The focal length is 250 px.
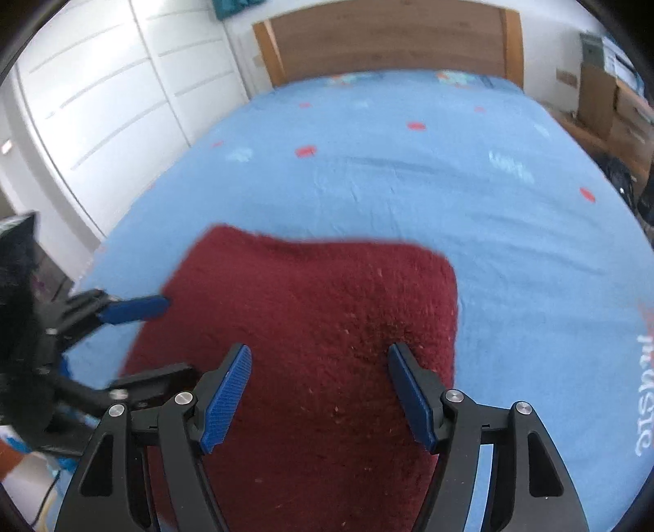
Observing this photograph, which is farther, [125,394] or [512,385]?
[512,385]

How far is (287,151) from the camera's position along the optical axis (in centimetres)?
45.6

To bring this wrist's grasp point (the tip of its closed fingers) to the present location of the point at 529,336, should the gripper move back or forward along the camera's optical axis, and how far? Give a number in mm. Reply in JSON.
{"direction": "forward", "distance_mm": 27}

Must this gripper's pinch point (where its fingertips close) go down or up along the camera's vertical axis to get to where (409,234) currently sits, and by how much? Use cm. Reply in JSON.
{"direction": "up", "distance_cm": 8.5}

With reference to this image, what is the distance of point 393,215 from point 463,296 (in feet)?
0.42

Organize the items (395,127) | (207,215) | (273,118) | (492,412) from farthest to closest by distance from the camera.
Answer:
1. (273,118)
2. (395,127)
3. (207,215)
4. (492,412)

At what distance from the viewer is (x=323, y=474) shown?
0.09 meters

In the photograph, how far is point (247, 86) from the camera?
1350 millimetres

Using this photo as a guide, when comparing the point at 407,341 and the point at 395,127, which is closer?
the point at 407,341

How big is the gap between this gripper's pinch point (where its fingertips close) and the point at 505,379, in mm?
143

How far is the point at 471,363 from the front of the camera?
0.16 metres

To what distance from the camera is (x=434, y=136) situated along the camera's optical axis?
39.5cm

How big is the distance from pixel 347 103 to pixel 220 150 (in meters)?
0.40

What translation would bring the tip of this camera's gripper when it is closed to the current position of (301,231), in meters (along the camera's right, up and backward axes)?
(-0.025, 0.094, -0.160)

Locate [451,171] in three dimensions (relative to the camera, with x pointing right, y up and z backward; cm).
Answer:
(19.1, 16.2, -31.5)

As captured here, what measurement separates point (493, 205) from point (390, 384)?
0.917 feet

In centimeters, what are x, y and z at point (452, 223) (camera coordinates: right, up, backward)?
(14.4, 6.3, -25.0)

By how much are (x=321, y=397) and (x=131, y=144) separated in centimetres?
130.0

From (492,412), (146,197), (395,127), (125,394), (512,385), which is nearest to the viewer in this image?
(492,412)

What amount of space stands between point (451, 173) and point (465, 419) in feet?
1.16

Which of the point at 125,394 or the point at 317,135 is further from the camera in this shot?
the point at 317,135

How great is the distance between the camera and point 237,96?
132.6cm

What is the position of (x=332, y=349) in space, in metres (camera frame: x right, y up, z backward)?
(0.005, -0.032, -0.116)

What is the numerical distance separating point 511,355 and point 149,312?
0.28 m

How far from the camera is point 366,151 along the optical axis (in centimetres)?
38.8

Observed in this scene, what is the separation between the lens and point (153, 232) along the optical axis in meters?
0.41

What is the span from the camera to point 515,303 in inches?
6.99
